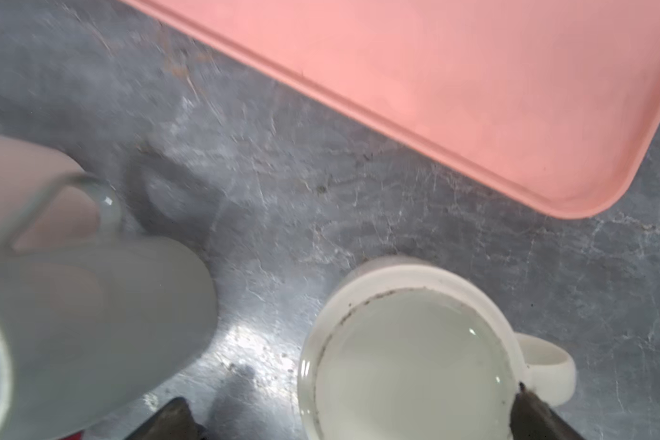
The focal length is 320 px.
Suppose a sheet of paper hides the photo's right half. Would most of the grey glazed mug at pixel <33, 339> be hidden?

no

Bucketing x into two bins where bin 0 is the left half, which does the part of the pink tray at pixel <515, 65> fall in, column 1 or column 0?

column 1

